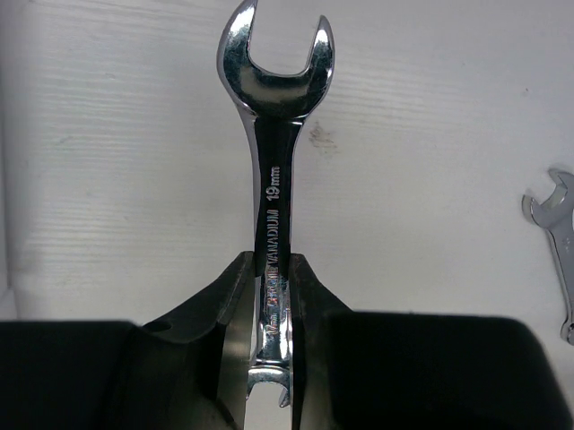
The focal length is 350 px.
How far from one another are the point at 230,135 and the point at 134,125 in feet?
0.155

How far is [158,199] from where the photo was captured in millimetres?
192

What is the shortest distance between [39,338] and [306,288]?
0.247 ft

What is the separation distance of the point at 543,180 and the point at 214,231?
0.239 m

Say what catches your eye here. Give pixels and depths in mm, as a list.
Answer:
- silver wrench (273, 170): 120 mm

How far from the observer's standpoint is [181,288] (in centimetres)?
21.9

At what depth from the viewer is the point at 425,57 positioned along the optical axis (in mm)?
194

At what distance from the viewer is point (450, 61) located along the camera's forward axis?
19.8 cm

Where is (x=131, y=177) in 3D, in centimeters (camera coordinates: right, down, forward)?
(-8.0, -2.2, 18.3)

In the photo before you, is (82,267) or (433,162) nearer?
(82,267)

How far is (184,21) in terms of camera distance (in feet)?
0.522

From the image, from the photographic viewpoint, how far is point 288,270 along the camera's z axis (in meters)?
0.125

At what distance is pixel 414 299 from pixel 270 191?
20.0cm

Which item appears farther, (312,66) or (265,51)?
(265,51)

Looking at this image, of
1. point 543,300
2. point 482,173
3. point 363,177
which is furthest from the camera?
point 543,300

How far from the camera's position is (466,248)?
0.265 meters

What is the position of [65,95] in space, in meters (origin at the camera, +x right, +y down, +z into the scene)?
(-0.101, -0.058, 0.160)

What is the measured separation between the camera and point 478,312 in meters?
0.302
